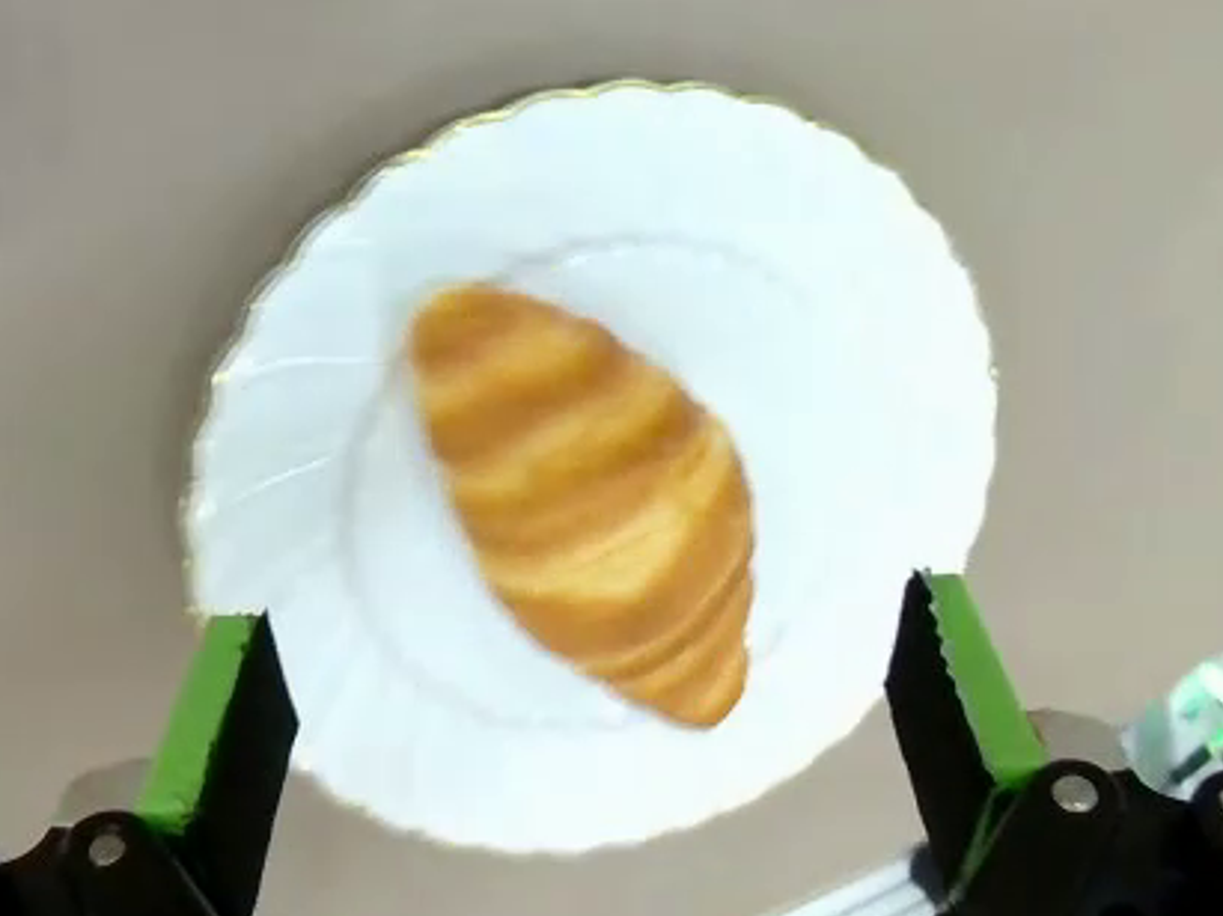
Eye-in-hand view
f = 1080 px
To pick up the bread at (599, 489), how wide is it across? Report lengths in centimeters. 6.4 cm
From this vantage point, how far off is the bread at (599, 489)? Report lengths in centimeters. 23.8 cm
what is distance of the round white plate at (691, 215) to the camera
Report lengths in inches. 10.1 in
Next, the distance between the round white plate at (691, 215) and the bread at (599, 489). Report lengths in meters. 0.070 m
